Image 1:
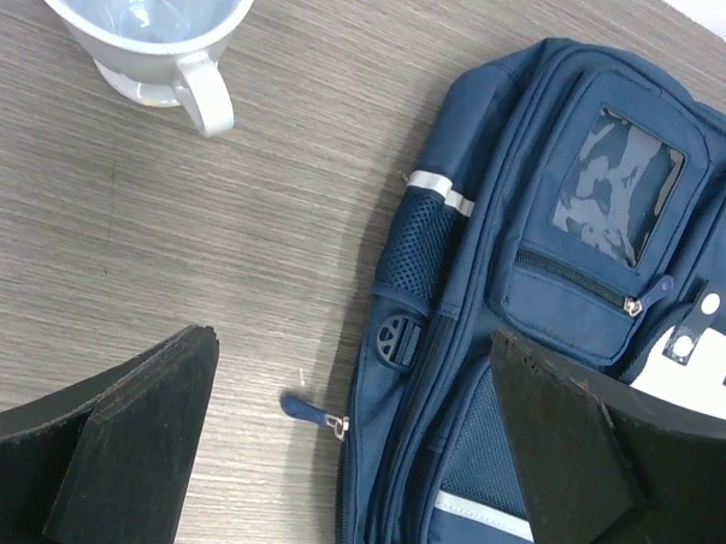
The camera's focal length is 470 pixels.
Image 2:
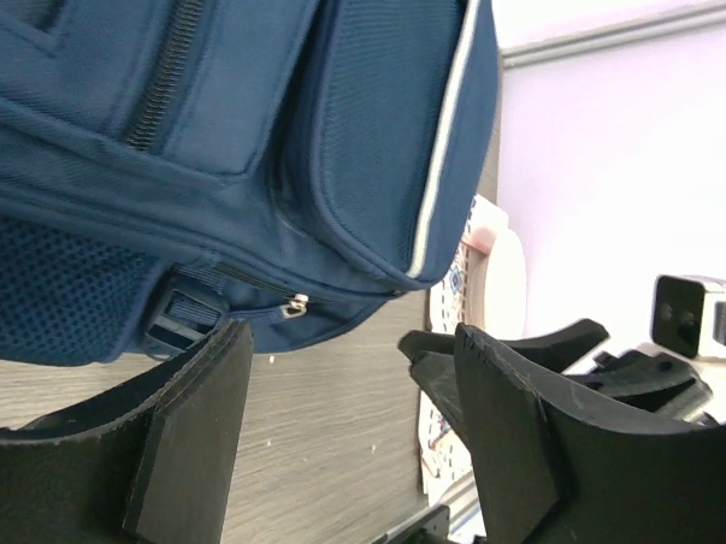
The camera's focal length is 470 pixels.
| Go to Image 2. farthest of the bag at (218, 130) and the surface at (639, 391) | The surface at (639, 391) |
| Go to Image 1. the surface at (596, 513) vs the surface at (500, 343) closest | The surface at (596, 513) |
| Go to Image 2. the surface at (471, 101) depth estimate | 28.2 cm |
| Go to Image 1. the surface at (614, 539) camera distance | 7.8 cm |
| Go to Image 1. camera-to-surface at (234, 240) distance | 27.6 cm |
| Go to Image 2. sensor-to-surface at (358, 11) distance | 19.0 cm |
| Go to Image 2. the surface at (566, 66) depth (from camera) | 81.5 cm |
